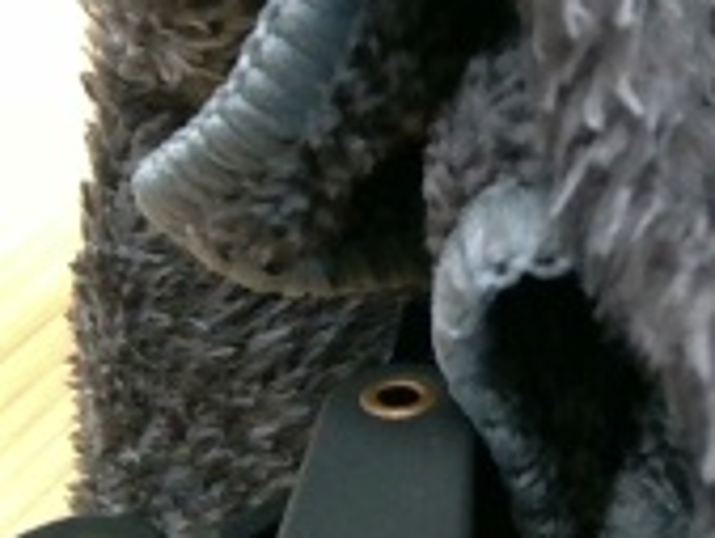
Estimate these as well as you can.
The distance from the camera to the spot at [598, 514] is 7.8cm.
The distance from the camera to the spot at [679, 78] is 5.7cm.
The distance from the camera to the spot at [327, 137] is 8.5cm.
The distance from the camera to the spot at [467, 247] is 7.0cm.
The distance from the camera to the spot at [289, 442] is 11.8cm.
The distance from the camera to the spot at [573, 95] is 5.9cm.
